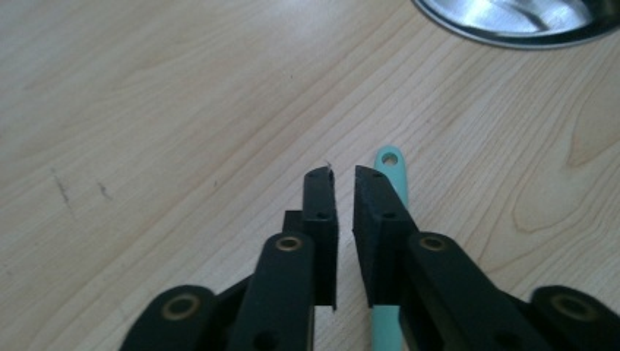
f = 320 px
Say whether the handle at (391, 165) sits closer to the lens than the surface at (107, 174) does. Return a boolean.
True
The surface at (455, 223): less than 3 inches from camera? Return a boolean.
False
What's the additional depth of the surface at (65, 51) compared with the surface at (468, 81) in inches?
2.4
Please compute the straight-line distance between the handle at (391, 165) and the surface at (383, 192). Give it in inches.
3.1
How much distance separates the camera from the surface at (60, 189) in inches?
7.6
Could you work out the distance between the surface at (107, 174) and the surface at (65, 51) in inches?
4.9
